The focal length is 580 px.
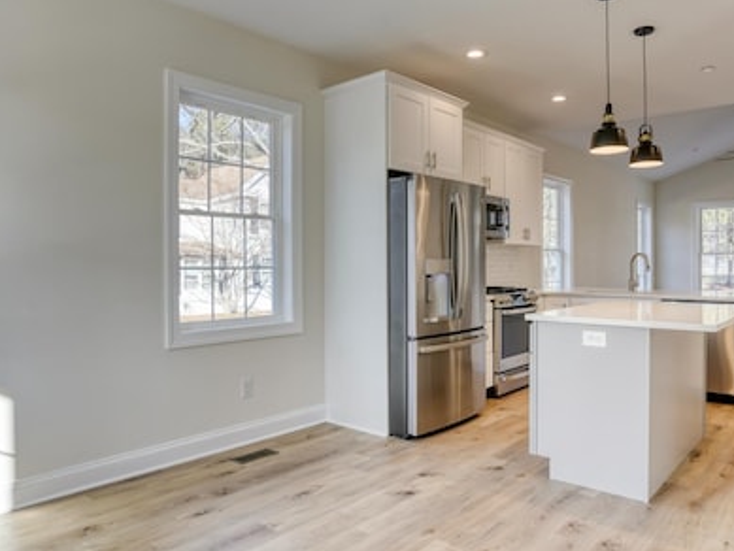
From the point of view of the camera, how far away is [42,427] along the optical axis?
9.50ft

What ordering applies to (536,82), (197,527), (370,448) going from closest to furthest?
(197,527)
(370,448)
(536,82)

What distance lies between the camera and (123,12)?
3.14 m

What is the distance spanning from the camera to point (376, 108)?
3.91m

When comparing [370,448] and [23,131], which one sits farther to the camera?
[370,448]

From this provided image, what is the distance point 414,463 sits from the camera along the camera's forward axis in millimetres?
3396

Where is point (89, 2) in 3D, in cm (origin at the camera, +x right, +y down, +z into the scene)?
(-144, -142, 301)

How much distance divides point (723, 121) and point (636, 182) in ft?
6.50

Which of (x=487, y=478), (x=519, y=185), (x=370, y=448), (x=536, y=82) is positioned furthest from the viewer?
(x=519, y=185)

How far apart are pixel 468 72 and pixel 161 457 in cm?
353

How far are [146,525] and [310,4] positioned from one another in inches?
113

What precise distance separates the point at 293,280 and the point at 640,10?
9.09 ft

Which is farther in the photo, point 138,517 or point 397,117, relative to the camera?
point 397,117

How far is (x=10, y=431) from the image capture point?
2.79 metres

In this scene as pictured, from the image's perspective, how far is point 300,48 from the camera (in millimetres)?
4026

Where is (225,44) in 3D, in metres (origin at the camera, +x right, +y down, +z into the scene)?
(-0.88, -1.45, 3.61)

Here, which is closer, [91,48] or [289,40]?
[91,48]

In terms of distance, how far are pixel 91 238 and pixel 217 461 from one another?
1.46 meters

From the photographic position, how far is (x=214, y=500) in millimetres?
2873

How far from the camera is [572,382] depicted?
2.98 meters

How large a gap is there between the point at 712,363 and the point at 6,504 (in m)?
5.02

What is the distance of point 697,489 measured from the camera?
2.92m

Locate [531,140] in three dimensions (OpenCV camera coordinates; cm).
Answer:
(194, -159, 670)
